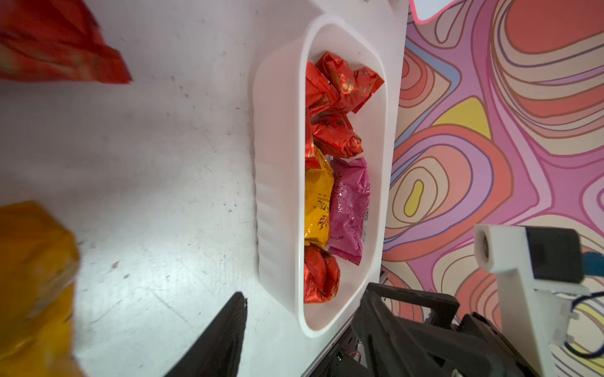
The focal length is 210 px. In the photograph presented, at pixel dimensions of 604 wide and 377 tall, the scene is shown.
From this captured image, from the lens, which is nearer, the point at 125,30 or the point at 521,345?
the point at 125,30

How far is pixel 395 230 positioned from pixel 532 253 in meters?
0.463

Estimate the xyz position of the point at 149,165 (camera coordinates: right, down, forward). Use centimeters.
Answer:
(-9.3, -1.2, 12.8)

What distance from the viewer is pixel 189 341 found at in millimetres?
161

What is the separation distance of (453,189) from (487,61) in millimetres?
263

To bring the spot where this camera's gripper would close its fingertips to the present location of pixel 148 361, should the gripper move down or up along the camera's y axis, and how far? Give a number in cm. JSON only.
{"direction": "down", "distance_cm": 5.9}

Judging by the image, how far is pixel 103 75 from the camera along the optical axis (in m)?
0.094

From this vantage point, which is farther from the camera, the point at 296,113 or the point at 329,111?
the point at 329,111

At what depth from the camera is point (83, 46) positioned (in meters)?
0.087

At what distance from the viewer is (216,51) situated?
0.152 metres

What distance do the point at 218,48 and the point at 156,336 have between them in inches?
7.56

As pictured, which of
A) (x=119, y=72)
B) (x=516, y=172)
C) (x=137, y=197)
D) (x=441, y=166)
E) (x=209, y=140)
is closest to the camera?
(x=119, y=72)

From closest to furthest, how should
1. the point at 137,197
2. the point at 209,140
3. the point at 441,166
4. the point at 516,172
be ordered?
the point at 137,197, the point at 209,140, the point at 516,172, the point at 441,166

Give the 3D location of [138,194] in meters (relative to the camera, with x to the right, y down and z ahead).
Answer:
(-0.098, 0.005, 0.126)

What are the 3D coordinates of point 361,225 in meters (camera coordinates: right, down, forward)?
(0.076, 0.048, 0.274)

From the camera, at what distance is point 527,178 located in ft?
1.372

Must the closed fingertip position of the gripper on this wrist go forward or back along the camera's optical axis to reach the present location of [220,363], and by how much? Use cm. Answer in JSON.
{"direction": "back", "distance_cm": 2.6}

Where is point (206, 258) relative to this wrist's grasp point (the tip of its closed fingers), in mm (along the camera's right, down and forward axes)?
(-75, 2, 68)

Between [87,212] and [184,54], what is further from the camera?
[184,54]

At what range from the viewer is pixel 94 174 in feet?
0.360

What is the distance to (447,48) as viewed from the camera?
493mm

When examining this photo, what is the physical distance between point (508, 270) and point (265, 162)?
18.8 centimetres

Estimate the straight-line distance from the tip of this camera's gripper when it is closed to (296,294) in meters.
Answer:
0.067

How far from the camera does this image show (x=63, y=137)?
0.328ft

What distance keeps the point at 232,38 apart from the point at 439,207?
0.549 metres

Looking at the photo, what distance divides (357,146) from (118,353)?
0.822 ft

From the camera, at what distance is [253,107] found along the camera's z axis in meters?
0.180
